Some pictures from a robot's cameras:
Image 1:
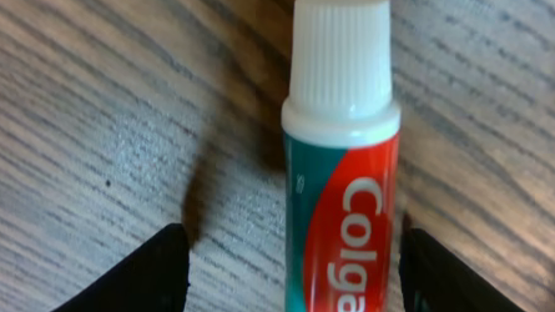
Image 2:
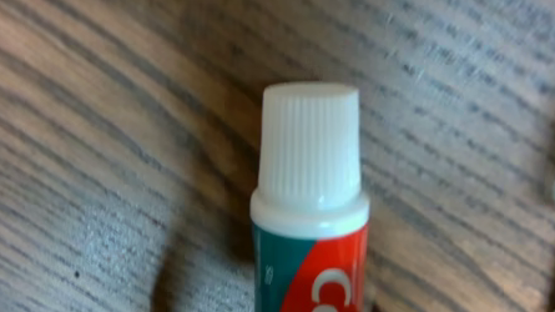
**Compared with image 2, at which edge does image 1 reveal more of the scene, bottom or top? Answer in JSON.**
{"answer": "bottom"}

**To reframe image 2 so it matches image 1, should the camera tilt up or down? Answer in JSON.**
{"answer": "down"}

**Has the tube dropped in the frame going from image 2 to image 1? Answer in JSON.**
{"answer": "no"}

